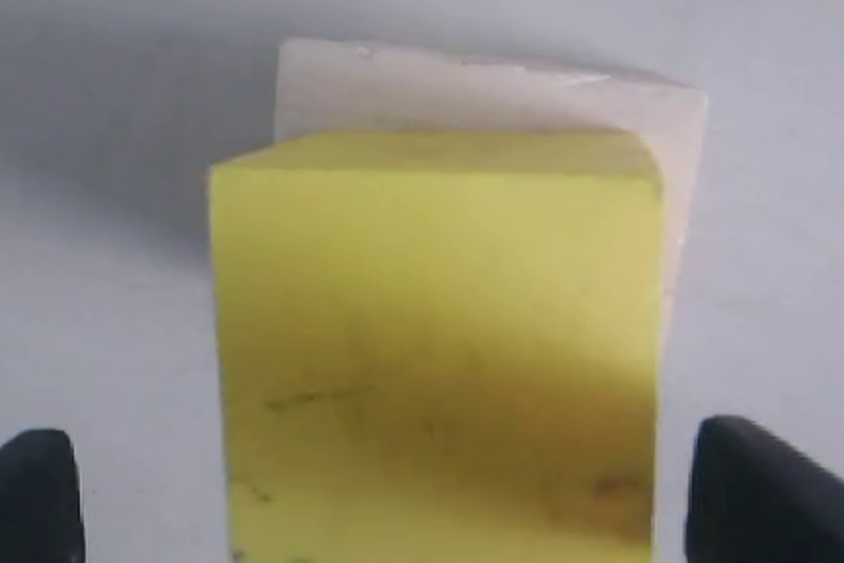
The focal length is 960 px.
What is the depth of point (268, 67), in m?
0.273
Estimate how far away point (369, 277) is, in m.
0.128
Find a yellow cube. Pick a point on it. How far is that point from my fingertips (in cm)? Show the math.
Where the fingertips would meet: at (385, 497), depth ≈ 12.0 cm
Yellow cube: at (439, 302), depth ≈ 12.6 cm
Ahead = object depth - fingertip depth = 12.6 - 12.0 = 0.6 cm
Right of the fingertips ≈ 0.7 cm
Down from the fingertips ≈ -2.4 cm
Straight-line distance = √(ahead² + right² + down²) = √(0.6² + 0.7² + (-2.4)²) = 2.6 cm
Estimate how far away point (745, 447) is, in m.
0.106
